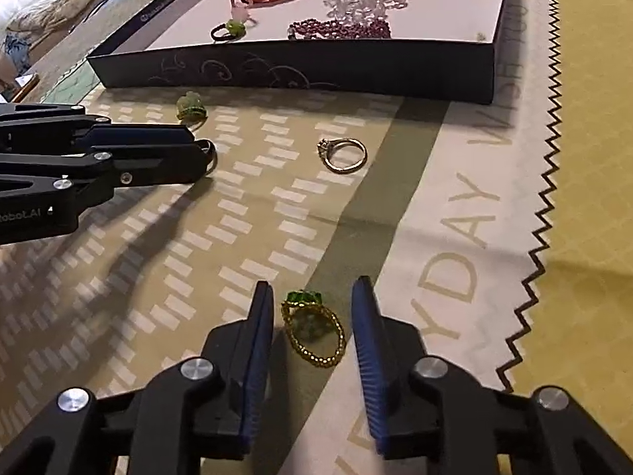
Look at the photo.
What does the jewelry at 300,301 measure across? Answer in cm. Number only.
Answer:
1.7
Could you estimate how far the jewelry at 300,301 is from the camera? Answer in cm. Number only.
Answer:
12.7
